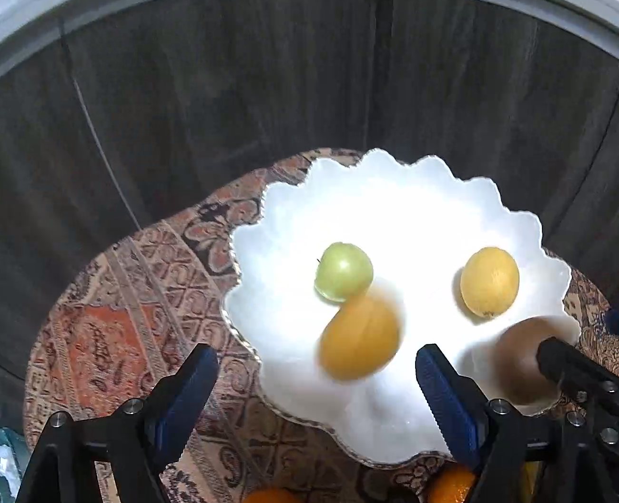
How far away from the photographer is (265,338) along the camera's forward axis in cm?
18.5

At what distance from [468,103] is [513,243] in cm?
22.5

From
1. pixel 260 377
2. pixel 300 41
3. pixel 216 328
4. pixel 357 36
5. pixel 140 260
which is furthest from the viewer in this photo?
pixel 357 36

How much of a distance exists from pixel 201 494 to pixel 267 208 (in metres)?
0.23

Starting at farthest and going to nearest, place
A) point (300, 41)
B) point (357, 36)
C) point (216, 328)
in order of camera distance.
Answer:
point (357, 36), point (300, 41), point (216, 328)

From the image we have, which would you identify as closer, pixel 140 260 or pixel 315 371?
pixel 315 371

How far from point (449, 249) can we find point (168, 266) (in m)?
0.29

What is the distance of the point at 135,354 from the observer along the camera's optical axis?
0.22 metres

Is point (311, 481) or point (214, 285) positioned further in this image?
point (214, 285)

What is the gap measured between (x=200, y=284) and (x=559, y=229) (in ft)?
1.50

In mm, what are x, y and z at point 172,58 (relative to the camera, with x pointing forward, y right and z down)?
(257, -158, -224)

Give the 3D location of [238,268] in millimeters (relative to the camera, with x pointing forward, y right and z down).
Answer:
(205, -51, 12)

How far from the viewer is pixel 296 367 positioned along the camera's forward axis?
0.19 meters

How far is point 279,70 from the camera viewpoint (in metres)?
0.35

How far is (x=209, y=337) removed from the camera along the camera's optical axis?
0.23 meters

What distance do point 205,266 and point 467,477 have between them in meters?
0.29

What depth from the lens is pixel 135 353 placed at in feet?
0.72

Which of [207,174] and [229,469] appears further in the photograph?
[207,174]

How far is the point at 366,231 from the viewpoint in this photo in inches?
11.19

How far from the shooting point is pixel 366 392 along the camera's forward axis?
0.19m

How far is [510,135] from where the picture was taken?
0.30 meters

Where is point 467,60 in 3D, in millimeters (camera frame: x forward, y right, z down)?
(292, 209, -262)
